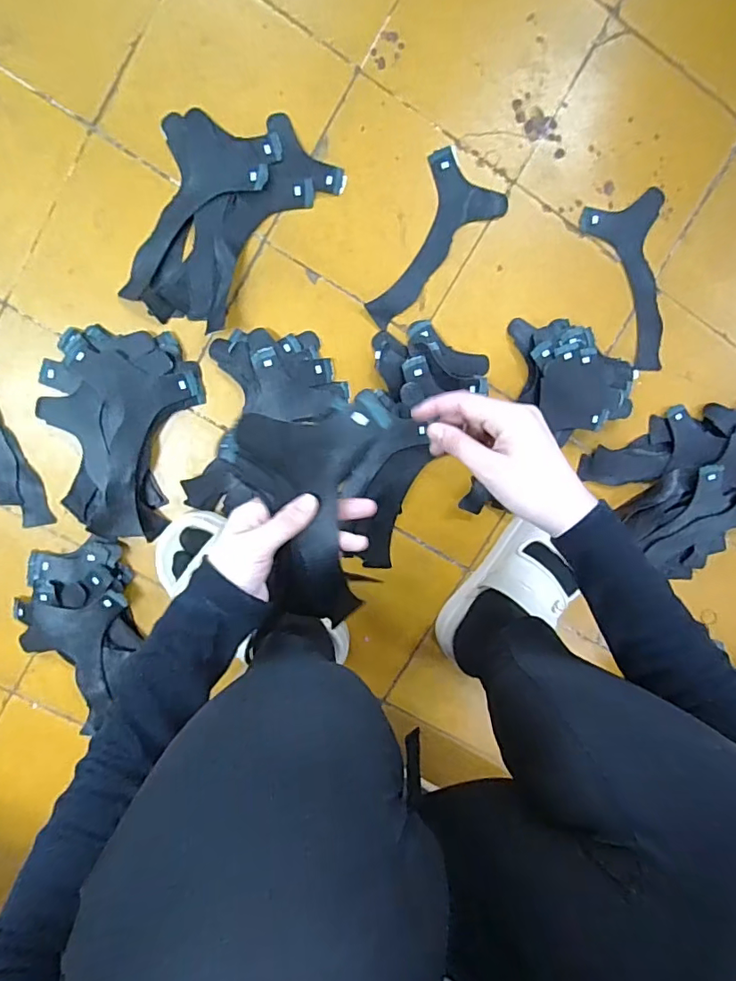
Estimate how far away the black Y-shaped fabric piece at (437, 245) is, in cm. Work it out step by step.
Edges: (372, 320), (501, 193)
True size ≈ 20.4 cm
Size in the image = √((501 - 372)² + (320 - 193)²) = 181 px
Focal length ≈ 510 px
Distance = focal length · true size / size in the image = 510 · 20.4 / 181 = 57.5 cm
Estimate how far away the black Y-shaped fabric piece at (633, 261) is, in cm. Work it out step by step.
Edges: (649, 188), (647, 371)
True size ≈ 21.7 cm
Size in the image = √((649 - 647)² + (371 - 188)²) = 183 px
Distance = focal length · true size / size in the image = 510 · 21.7 / 183 = 60.5 cm
